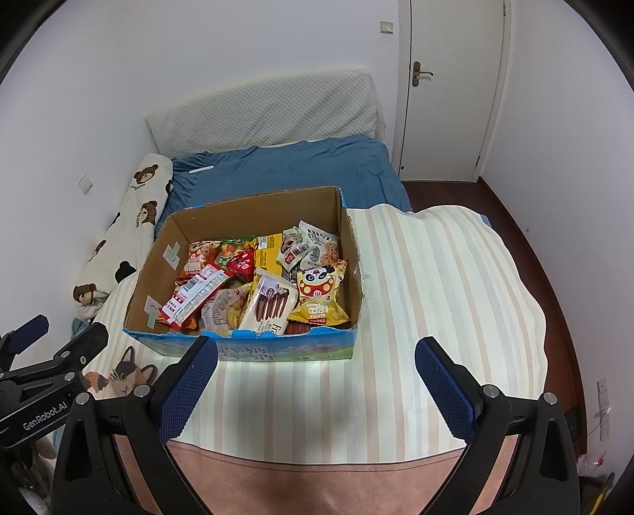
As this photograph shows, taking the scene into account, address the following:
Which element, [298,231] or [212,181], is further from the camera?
[212,181]

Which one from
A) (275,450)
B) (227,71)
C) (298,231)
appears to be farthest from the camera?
(227,71)

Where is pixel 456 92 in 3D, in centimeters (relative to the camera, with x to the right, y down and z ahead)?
(90.7, -114.3, 105.2)

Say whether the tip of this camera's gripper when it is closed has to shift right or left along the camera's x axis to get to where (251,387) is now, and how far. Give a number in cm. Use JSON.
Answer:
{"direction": "left", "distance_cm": 7.9}

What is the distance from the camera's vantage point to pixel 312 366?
11.12 inches

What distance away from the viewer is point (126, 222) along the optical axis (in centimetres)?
84.4

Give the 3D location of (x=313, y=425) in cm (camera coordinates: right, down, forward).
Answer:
(-0.3, 18.5, 24.5)

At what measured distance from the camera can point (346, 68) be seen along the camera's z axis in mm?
975

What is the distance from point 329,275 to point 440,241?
23.7 centimetres

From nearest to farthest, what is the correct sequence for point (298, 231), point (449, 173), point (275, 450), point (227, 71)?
point (275, 450) → point (298, 231) → point (227, 71) → point (449, 173)

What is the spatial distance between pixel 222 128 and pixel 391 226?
1.239 meters

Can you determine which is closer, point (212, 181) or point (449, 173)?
point (212, 181)

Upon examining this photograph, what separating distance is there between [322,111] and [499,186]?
4.682ft

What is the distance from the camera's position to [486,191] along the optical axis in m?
1.555

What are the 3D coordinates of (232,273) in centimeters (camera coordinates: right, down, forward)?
(-11.7, 0.7, 32.4)

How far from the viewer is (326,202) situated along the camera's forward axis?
347mm

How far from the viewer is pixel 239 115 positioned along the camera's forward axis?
1103mm

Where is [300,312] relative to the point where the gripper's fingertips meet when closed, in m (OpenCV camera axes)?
(-0.018, 0.010, 0.128)

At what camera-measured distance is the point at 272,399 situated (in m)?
0.256

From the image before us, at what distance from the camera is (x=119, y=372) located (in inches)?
10.22

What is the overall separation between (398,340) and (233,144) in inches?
53.95

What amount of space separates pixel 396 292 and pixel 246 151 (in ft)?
3.938

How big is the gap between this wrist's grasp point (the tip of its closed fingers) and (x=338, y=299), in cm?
12.5

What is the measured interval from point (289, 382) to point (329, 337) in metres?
0.108

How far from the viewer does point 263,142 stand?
123.3 cm

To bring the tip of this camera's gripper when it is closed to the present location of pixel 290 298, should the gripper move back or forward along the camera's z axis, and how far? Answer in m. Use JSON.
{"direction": "forward", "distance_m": 0.138}
